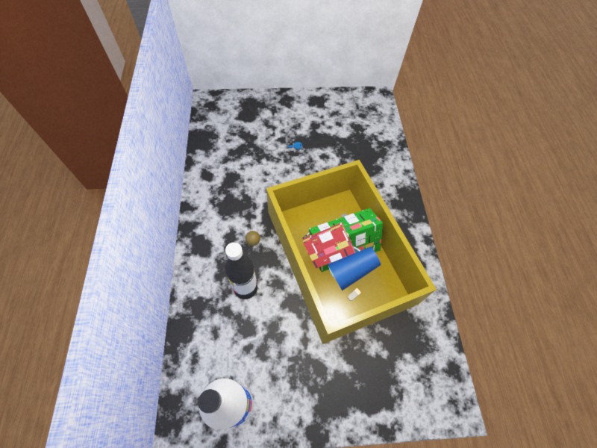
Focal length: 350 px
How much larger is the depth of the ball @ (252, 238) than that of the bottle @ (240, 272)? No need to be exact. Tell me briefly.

The ball @ (252, 238) is farther by 0.17 metres.

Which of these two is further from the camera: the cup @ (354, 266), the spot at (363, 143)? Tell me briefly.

The spot at (363, 143) is further.

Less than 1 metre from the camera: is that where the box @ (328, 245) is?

Yes

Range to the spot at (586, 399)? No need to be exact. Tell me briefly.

1.59 metres from the camera.

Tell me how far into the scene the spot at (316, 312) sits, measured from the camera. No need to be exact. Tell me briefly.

0.75 metres or so.

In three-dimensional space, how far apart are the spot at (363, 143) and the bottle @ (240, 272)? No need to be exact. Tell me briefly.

They're about 0.62 metres apart.

